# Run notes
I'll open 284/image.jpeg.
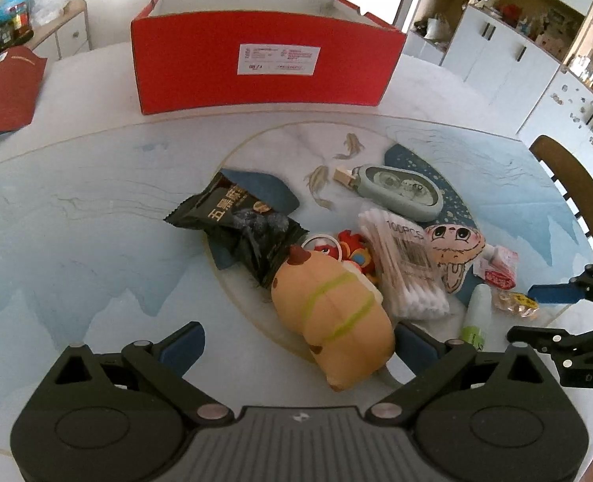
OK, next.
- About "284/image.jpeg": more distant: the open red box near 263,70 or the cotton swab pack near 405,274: the open red box
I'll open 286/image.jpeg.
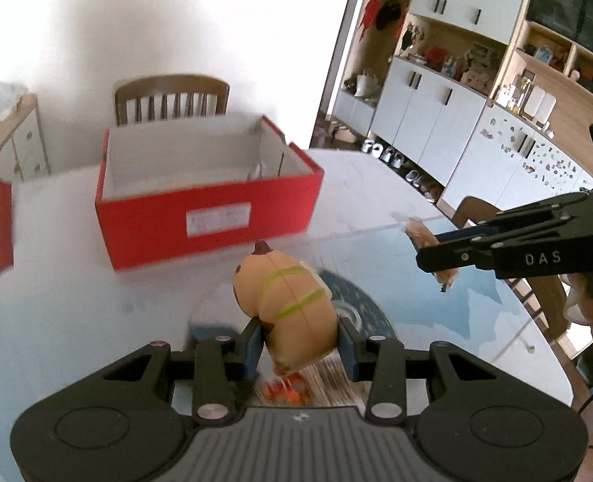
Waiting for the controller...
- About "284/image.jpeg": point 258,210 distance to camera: 18.2 cm
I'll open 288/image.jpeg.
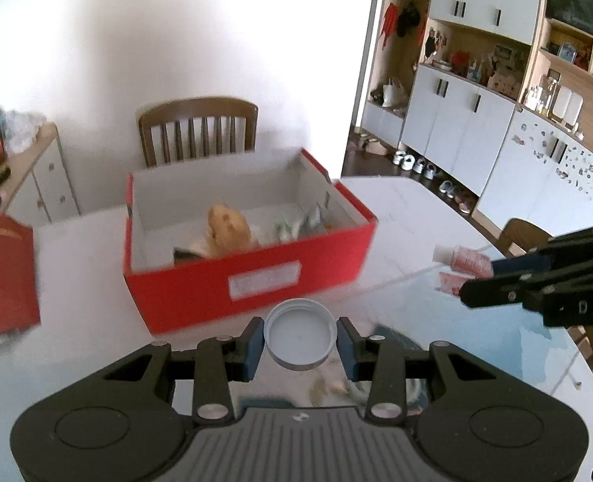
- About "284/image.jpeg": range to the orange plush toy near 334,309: 12.7 cm
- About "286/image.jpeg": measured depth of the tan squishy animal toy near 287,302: 13.8 cm
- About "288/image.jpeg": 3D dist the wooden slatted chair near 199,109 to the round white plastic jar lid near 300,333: 107.0 cm
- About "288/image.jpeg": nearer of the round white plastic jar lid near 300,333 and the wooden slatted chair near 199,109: the round white plastic jar lid
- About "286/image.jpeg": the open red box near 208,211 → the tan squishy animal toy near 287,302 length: 22.3 cm
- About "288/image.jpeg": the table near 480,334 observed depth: 34.8 cm
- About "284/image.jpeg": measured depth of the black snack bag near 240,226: 16.9 cm
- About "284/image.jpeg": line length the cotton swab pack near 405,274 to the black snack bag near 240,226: 10.0 cm
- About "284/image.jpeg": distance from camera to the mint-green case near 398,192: 23.5 cm
